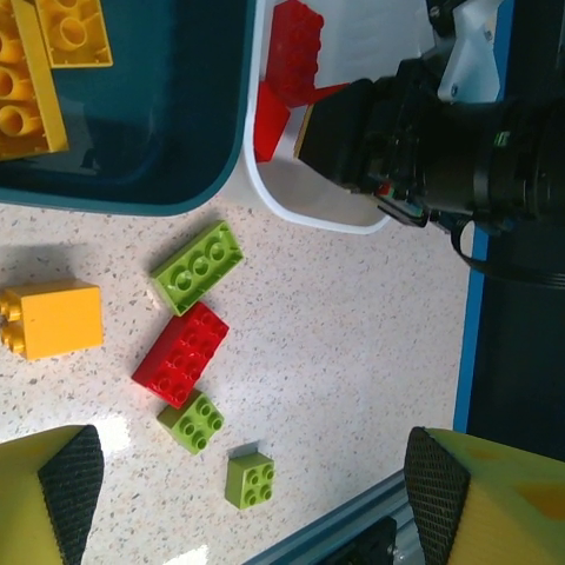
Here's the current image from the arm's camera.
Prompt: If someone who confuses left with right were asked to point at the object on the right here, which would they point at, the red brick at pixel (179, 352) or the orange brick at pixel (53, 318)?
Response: the orange brick

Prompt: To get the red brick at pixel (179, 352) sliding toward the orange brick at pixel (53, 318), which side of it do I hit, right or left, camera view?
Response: right

